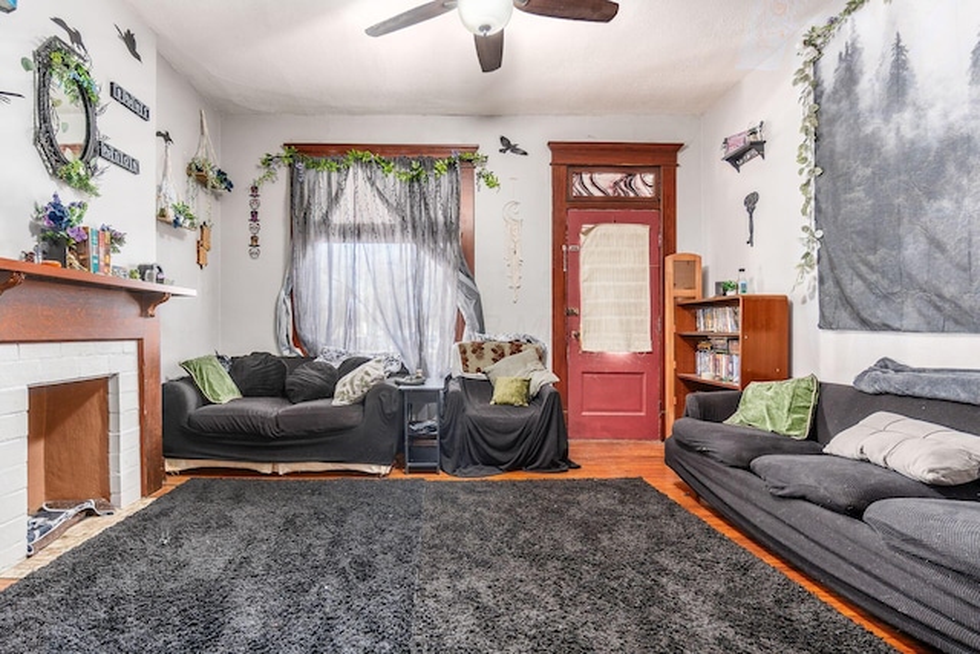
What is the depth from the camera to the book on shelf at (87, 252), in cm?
256.1
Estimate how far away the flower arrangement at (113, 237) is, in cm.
288.9
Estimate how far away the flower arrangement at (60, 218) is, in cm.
242.2
